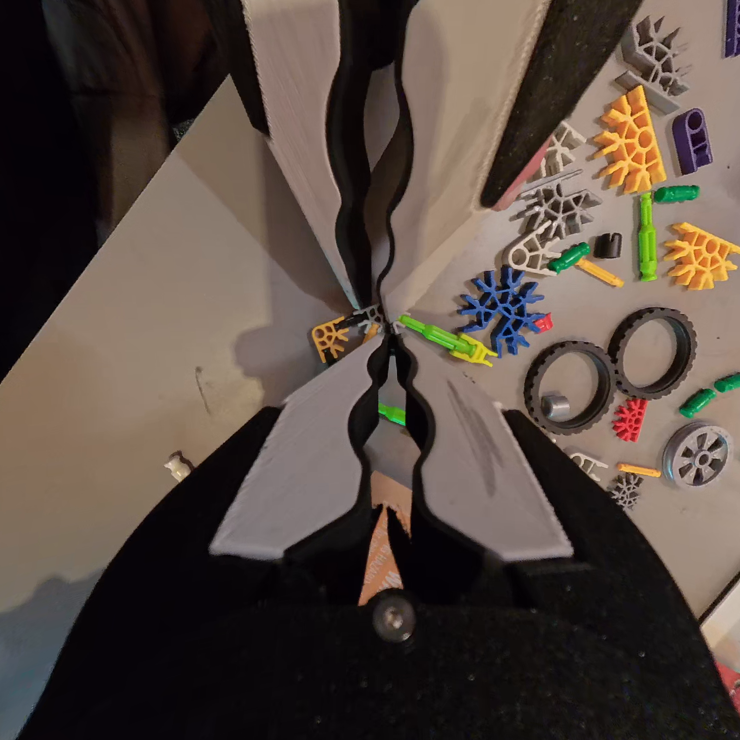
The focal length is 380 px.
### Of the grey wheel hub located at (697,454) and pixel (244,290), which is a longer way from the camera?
Probably the grey wheel hub located at (697,454).

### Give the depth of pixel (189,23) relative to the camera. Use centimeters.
24.0 cm, roughly.

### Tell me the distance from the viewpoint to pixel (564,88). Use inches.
The camera is 2.7 in from pixel (564,88).

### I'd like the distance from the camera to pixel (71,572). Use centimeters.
Approximately 16.3 cm.

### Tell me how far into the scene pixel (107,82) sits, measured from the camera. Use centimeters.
It's about 22.1 cm away.

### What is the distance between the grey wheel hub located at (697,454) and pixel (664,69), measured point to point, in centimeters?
They're about 17.8 cm apart.

